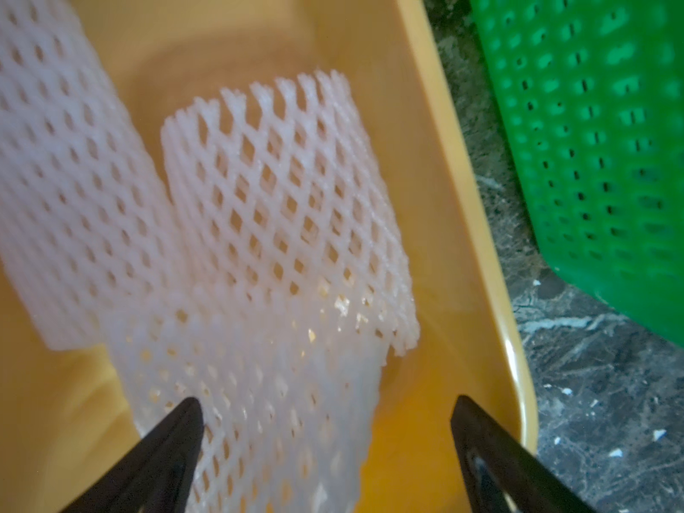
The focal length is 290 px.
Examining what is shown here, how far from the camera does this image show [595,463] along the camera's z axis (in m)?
0.184

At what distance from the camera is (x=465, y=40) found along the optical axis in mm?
132

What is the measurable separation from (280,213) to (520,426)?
0.092 meters

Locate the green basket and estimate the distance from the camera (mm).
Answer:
(609, 156), 85 mm

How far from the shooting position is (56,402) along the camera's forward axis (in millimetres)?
103

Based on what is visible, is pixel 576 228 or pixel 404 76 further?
pixel 576 228

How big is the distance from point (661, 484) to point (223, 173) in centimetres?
29.9

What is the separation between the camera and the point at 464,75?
13.4 cm

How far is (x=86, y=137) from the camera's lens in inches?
3.28

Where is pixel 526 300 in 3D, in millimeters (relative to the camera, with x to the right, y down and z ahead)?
(97, 22, 160)

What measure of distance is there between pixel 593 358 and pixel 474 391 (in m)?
0.117

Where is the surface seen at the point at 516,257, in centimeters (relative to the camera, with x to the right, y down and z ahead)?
(8.9, 0.0, 15.5)

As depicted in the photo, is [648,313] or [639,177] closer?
[639,177]

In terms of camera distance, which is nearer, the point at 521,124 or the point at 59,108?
the point at 59,108

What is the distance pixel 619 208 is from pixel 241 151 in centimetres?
11.2

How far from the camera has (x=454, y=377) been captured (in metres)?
0.112

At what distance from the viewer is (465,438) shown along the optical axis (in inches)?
3.59

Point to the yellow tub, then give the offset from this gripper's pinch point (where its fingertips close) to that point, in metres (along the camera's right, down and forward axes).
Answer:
(513, 355), offset (0.054, -0.022, -0.012)

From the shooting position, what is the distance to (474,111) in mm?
138
